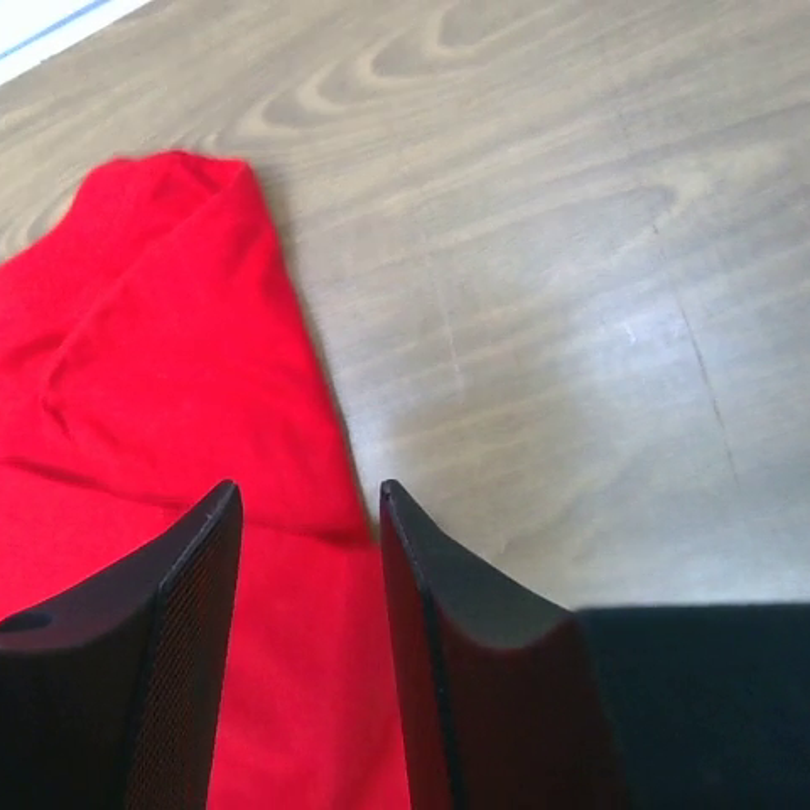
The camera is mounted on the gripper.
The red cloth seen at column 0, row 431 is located 17.0 centimeters from the end effector's fingertips.
